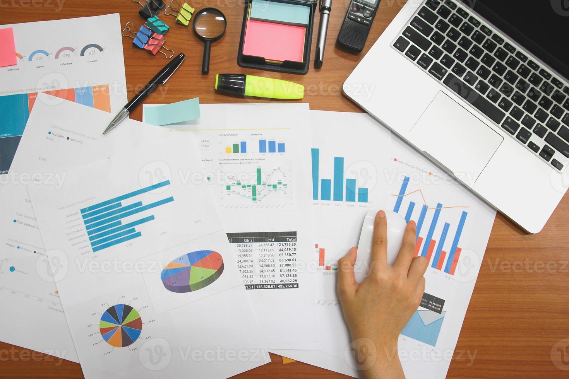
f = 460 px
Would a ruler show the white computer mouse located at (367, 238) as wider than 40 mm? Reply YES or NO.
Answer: YES.
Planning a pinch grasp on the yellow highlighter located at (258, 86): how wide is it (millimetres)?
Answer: 27 mm.
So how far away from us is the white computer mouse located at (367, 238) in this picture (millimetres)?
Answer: 597 mm.
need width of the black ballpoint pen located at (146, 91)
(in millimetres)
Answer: 12 mm.
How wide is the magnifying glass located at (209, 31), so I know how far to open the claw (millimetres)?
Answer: 41 mm.
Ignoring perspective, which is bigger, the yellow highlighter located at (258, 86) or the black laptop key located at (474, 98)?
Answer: The yellow highlighter.
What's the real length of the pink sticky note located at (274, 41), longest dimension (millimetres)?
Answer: 78 mm.
